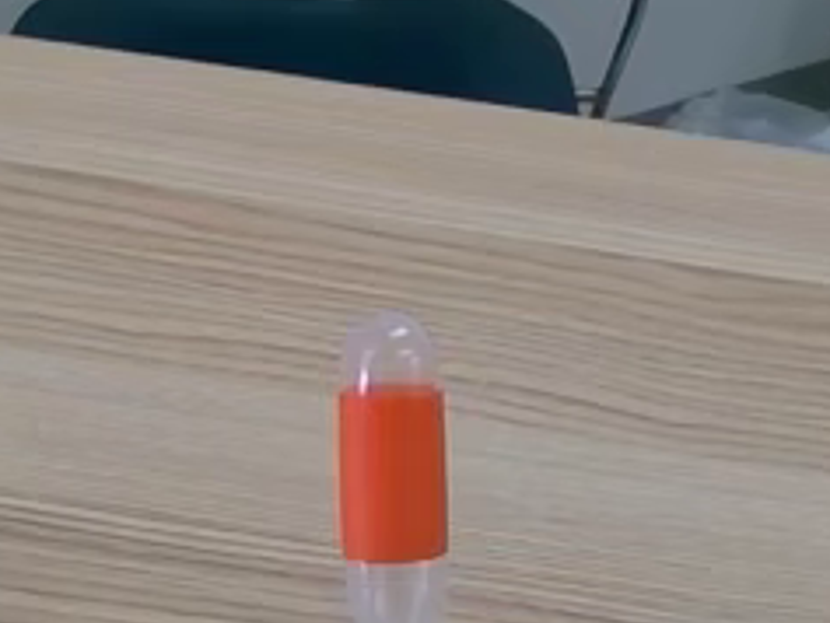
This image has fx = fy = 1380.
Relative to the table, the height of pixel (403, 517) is 5 in.
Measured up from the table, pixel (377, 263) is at 0 in.
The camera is 9 in above the table.
